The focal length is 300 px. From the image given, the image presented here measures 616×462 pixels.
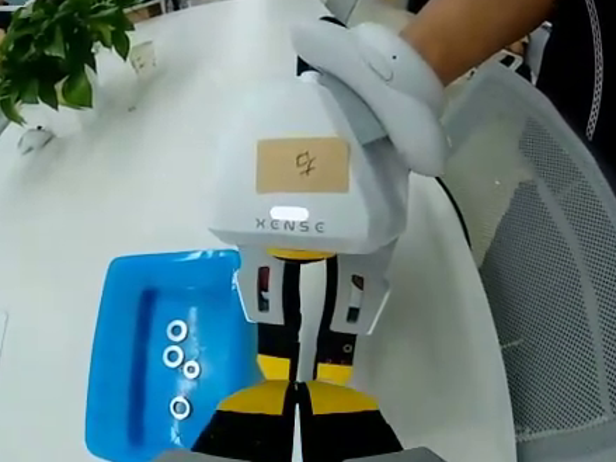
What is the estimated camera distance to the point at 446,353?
8.74 inches

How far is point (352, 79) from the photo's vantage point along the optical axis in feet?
0.238

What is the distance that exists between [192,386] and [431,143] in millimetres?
234

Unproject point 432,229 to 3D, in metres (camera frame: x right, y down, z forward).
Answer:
(0.134, -0.003, 0.299)

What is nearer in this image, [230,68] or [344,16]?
[230,68]

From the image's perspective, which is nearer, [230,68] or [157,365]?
[157,365]

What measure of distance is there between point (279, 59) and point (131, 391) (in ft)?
2.075

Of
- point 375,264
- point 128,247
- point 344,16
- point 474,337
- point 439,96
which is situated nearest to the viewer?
point 439,96

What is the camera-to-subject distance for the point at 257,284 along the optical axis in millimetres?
160

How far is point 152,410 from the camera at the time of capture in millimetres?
187

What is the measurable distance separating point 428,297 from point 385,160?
0.204m

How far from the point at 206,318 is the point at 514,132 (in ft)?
1.264

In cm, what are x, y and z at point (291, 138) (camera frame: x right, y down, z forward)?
(-0.5, -2.6, 8.0)

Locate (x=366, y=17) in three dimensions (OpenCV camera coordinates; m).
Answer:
(0.803, -2.832, 3.138)

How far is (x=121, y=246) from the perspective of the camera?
0.938 ft

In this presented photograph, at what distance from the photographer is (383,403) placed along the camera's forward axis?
200 millimetres

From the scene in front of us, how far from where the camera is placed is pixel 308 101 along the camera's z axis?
0.265 ft

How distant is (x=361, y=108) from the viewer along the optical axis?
7.9 cm

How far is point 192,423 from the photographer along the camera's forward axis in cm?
18.5

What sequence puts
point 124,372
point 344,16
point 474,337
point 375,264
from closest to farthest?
point 375,264, point 124,372, point 474,337, point 344,16

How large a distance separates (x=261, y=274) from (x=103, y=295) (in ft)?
0.482

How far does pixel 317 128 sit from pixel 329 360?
13.1 centimetres
